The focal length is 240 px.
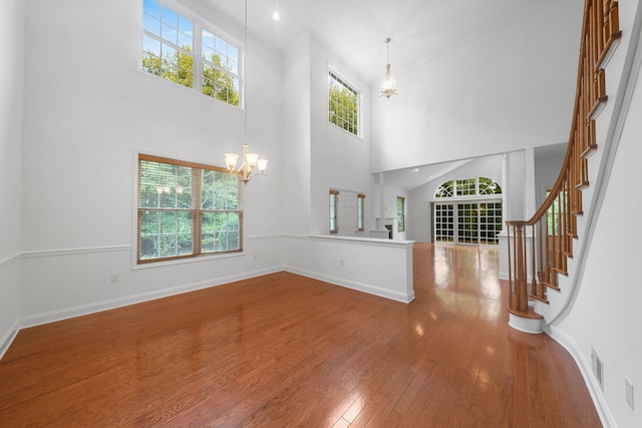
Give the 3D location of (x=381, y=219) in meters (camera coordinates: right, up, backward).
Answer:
(1.79, -0.15, -6.92)

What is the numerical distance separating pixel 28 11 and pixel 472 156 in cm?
714

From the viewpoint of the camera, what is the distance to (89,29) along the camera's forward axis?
3.07 m

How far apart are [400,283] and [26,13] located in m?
5.64

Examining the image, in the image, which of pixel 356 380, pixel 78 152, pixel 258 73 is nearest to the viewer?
pixel 356 380

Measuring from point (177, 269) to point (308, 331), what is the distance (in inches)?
98.8

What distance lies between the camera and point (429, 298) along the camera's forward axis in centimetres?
354

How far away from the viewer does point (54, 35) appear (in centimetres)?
283

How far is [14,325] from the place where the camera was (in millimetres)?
2477

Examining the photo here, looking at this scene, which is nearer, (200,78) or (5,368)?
(5,368)

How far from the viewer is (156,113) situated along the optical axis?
11.8 ft

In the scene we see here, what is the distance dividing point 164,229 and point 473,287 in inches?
206

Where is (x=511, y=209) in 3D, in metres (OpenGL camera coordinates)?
(3.81, 0.08, -4.71)

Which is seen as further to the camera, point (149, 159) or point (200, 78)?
point (200, 78)

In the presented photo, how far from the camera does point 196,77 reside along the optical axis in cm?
412

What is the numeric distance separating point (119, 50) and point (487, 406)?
18.2 feet

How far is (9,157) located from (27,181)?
499 mm

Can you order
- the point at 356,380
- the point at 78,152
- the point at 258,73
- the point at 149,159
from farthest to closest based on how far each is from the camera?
1. the point at 258,73
2. the point at 149,159
3. the point at 78,152
4. the point at 356,380

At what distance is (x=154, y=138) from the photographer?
3562 millimetres

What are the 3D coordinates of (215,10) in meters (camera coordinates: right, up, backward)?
(-1.93, 3.71, -4.29)

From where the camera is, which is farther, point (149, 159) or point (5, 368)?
point (149, 159)

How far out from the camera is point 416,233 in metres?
10.7

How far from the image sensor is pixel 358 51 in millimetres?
5562
